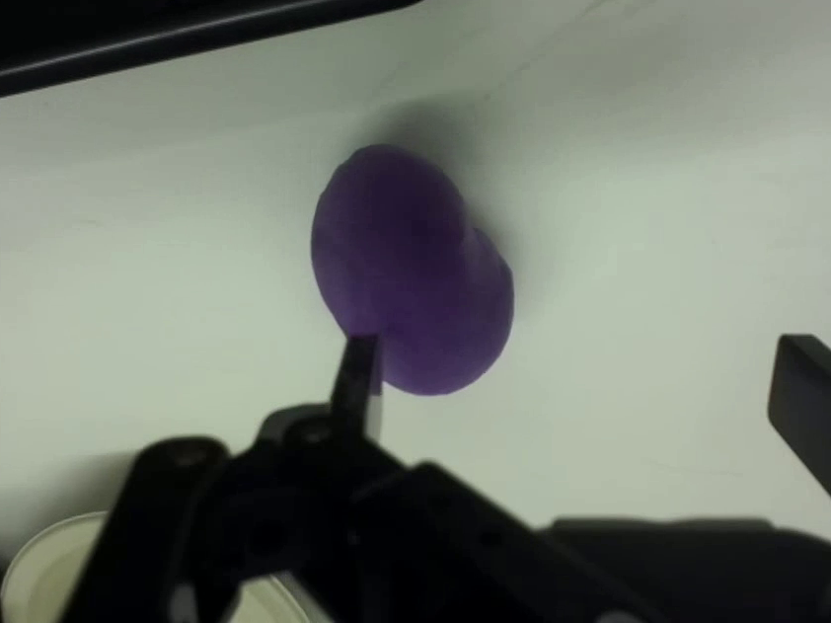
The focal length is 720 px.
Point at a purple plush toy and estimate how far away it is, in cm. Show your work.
Position in the image: (412, 273)
Opposite edges: (339, 168), (478, 378)
Size in pixels = √((478 - 339)² + (378 - 168)²) = 252 px
Real size ≈ 8.5 cm
Depth = focal length × real size / size in pixels = 720 × 8.5 / 252 = 24.3 cm
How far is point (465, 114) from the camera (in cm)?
26.8
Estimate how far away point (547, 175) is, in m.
0.270
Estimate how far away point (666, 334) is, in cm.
28.3
